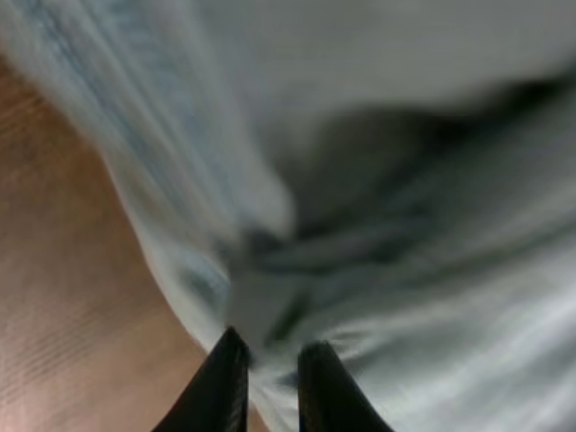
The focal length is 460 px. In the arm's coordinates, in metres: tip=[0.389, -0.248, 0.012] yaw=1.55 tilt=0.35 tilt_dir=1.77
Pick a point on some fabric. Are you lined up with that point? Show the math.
Fabric: at (401, 119)
Spot straight below the gripper: (249, 301)
Gap right in the picture ≈ 0.040 m
Gap up in the picture ≈ 0.042 m
Picture right, in the arm's axes = (cos(yaw), sin(yaw)) = (cos(1.55), sin(1.55)) = (0.021, 1.000)
Picture up, in the arm's axes = (-sin(yaw), cos(yaw)) = (-1.000, 0.021)
Move = gap right × picture right + gap up × picture up = 0.040 × (0.021, 1.000) + 0.042 × (-1.000, 0.021) = (-0.041, 0.041) m
Target = tip + move = (0.389, -0.248) + (-0.041, 0.041) = (0.348, -0.207) m
Distance to move = √((-0.041)² + 0.041²) = 0.058 m
Lined up (within 0.02 m)? 0.058 ≥ 0.02, so no
